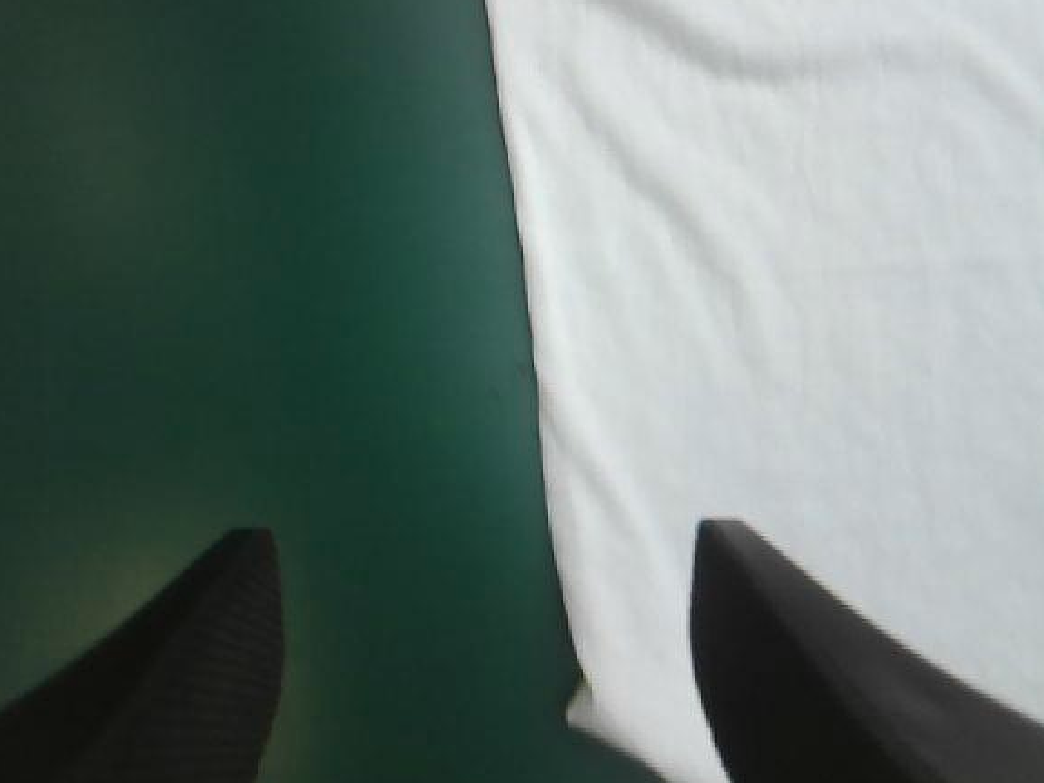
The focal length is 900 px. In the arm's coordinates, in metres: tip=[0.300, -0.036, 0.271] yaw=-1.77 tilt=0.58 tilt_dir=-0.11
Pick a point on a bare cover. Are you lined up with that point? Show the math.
Bare cover: at (175, 233)
Spot straight below the gripper: (517, 559)
Gap right in the image ≈ -0.128 m
Gap up in the image ≈ 0.126 m
Image right, in the arm's axes = (cos(yaw), sin(yaw)) = (cos(-1.77), sin(-1.77)) = (-0.198, -0.980)
Image up, in the arm's axes = (-sin(yaw), cos(yaw)) = (0.980, -0.198)
Move = gap right × image right + gap up × image up = -0.128 × (-0.198, -0.980) + 0.126 × (0.980, -0.198) = (0.149, 0.100) m
New position = tip + move = (0.300, -0.036) + (0.149, 0.100) = (0.449, 0.064) m
Length of the move = √(0.149² + 0.100²) = 0.179 m
Lined up (within 0.02 m)? 0.179 ≥ 0.02, so no
